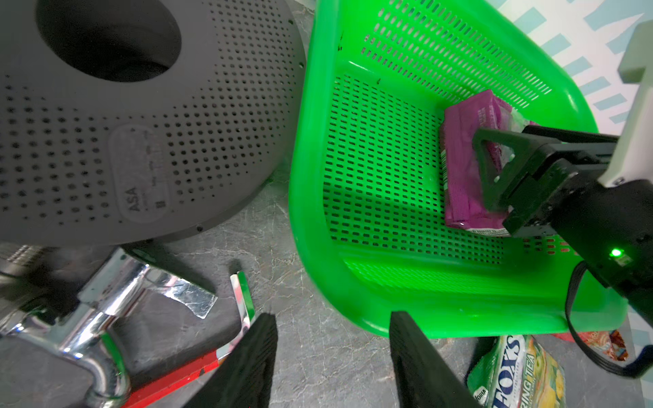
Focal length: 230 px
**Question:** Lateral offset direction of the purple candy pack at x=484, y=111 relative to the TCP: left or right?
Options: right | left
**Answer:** right

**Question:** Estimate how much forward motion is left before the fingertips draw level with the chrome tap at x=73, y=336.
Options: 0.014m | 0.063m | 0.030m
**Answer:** 0.014m

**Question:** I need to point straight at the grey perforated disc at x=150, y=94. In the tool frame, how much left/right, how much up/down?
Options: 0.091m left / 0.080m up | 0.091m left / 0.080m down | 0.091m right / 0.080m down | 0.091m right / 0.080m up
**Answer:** 0.091m left / 0.080m up

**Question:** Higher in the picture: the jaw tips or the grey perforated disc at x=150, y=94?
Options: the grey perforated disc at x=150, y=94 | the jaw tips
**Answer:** the grey perforated disc at x=150, y=94

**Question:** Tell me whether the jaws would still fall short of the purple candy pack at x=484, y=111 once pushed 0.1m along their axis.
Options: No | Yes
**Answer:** Yes

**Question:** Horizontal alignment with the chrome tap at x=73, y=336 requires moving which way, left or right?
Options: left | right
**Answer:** left

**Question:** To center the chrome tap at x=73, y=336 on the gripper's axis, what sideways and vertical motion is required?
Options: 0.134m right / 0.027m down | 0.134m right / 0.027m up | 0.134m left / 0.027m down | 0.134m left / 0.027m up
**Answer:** 0.134m left / 0.027m down

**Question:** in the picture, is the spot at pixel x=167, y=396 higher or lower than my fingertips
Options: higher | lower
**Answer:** lower

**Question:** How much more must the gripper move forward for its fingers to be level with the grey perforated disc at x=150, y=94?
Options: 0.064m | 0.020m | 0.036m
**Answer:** 0.064m

